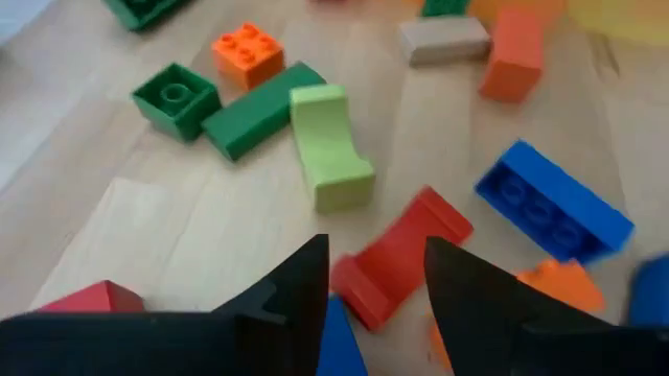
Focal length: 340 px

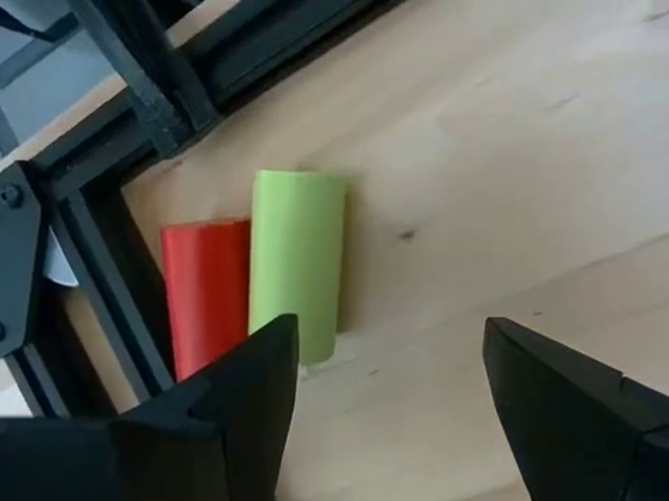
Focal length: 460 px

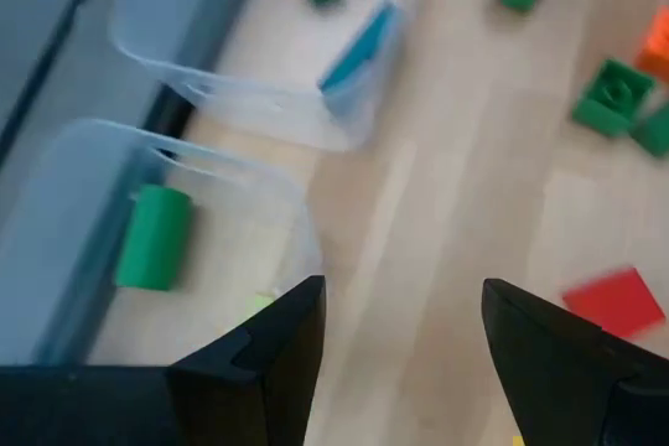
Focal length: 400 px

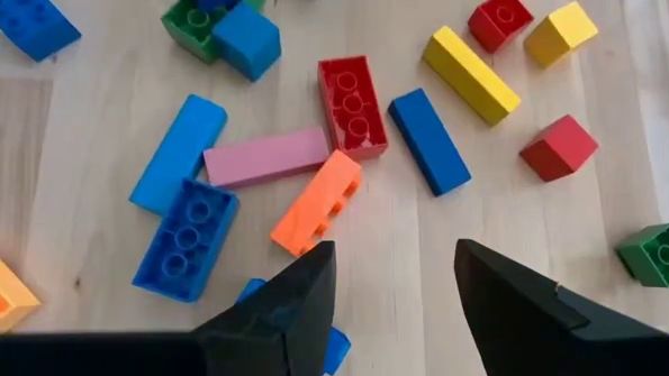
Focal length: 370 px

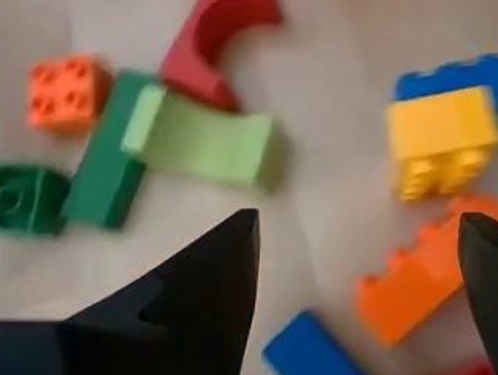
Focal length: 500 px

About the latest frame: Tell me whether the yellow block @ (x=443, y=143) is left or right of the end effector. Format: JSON {"estimate": "right"}
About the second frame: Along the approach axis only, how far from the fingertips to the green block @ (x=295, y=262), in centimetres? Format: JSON {"estimate_cm": 3.7}
